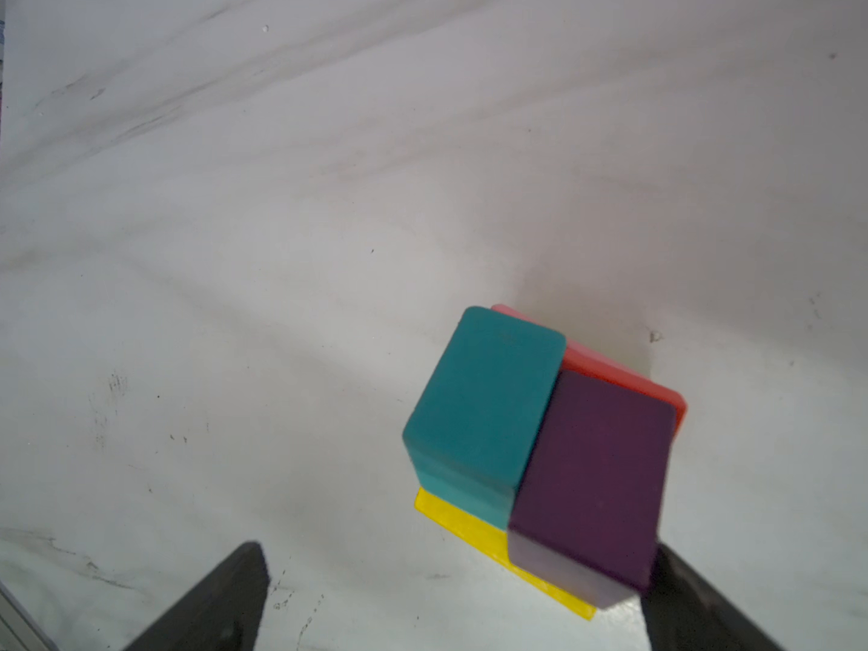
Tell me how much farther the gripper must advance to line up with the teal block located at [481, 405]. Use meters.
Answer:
That'd be 0.021 meters.
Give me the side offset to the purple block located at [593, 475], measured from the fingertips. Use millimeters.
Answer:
Looks like 35 millimeters right.
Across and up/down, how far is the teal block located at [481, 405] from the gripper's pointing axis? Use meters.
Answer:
Go 0.009 meters right and 0.027 meters up.
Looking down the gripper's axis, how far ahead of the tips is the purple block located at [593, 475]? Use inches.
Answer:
About 0.4 inches along the axis.
